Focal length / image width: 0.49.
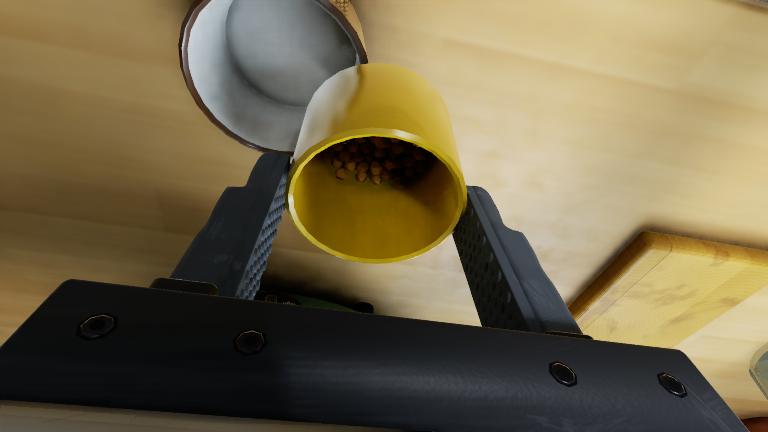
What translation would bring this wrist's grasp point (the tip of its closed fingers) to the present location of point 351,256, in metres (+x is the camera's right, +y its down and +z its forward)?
(-0.010, 0.026, 0.009)

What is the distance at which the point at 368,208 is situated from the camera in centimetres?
18.4

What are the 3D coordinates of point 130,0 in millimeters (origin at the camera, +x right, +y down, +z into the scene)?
(-133, -113, 204)

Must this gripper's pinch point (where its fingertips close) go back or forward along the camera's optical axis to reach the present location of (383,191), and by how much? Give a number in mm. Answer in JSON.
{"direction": "forward", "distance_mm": 41}

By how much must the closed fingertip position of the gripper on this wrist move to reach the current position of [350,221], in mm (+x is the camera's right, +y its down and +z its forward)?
(-12, 12, 23)

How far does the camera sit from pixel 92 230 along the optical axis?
0.33 m

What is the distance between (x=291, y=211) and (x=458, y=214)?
0.06m

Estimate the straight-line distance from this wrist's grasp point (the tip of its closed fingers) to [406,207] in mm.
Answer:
32

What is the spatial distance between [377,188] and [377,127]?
0.08m

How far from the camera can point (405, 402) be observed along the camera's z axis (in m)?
0.05

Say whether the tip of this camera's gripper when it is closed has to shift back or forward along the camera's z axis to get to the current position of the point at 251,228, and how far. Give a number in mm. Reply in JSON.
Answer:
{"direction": "back", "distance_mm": 51}

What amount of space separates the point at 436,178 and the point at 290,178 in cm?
7.1

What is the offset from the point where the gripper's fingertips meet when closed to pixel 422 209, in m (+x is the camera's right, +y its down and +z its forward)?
(0.021, 0.006, 0.021)

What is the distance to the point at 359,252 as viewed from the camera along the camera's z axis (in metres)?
0.16

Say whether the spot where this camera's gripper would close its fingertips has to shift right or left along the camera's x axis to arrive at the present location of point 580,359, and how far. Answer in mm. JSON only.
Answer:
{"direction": "right", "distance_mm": 38}

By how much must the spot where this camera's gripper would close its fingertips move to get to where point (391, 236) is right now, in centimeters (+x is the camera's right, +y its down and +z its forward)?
(0.7, 1.8, 1.9)

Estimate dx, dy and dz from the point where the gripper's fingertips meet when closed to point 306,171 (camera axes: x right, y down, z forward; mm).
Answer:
(-29, -9, 11)

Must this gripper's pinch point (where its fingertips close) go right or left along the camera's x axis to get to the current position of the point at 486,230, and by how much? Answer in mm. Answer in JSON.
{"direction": "right", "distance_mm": 37}

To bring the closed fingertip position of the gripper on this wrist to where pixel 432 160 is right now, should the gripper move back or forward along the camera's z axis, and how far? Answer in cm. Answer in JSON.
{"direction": "forward", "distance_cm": 3.4}

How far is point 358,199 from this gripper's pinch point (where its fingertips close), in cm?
3.6
